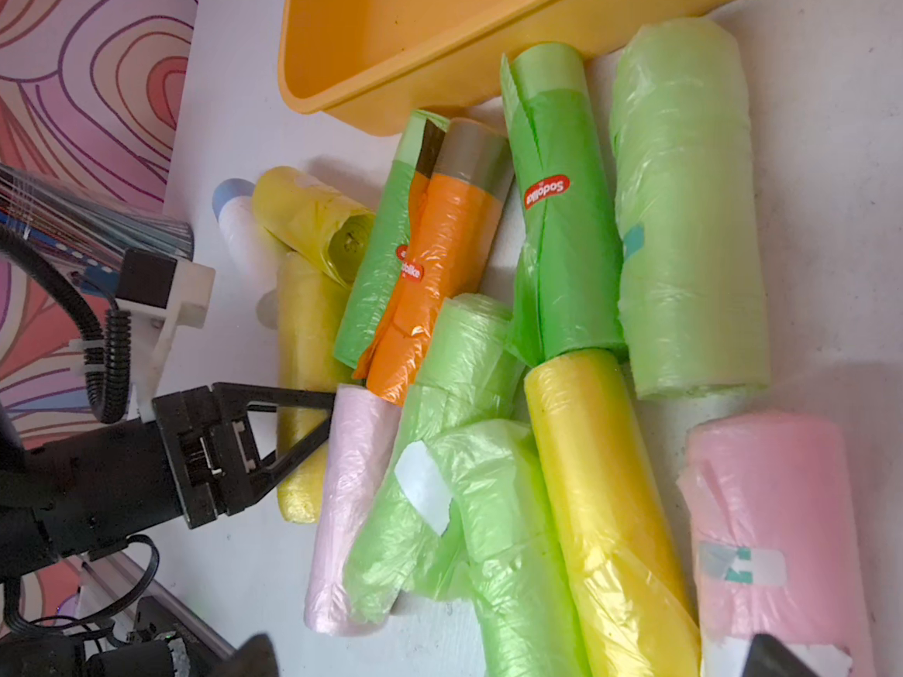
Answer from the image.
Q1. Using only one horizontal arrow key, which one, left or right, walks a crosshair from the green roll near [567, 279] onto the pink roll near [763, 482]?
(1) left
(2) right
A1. (2)

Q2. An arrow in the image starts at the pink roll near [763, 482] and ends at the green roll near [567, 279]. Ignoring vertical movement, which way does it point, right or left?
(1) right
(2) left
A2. (2)

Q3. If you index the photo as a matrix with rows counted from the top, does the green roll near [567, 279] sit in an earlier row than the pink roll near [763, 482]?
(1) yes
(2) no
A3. (1)

